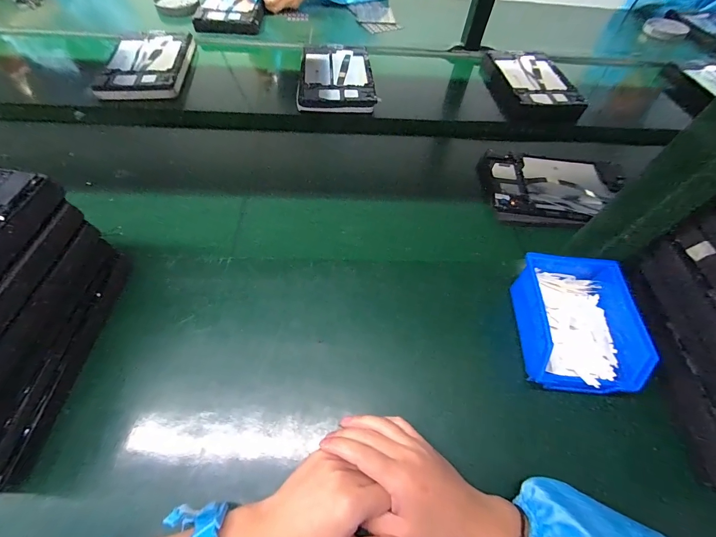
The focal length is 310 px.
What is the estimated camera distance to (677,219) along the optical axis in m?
0.352

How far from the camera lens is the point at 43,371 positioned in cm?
30.5

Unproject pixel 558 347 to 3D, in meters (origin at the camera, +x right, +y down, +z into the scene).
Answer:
(0.220, 0.087, 0.340)

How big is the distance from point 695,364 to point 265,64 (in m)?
1.291

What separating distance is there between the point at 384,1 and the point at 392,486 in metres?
1.366

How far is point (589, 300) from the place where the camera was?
0.375 meters

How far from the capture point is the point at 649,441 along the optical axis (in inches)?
13.92

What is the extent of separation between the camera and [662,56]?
1.099 m

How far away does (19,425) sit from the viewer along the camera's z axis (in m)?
0.289

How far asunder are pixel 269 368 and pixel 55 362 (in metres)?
0.212

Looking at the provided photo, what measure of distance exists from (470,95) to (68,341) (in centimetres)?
103.5

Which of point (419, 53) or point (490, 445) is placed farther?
point (419, 53)

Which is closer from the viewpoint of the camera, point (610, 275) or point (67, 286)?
point (67, 286)

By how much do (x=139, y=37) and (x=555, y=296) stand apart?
3.342ft

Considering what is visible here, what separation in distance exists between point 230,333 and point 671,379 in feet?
1.644

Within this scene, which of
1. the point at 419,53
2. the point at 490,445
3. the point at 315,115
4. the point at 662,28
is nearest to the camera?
the point at 490,445

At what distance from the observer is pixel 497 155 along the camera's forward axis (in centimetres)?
57.4

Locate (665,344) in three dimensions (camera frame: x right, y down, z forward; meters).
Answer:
(0.349, 0.086, 0.352)

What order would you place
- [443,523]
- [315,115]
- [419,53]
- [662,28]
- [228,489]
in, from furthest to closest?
[662,28], [419,53], [315,115], [228,489], [443,523]

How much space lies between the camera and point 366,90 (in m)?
0.653

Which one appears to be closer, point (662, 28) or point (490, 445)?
point (490, 445)

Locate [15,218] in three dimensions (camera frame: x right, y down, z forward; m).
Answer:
(-0.299, -0.044, 0.269)

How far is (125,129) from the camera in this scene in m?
0.640
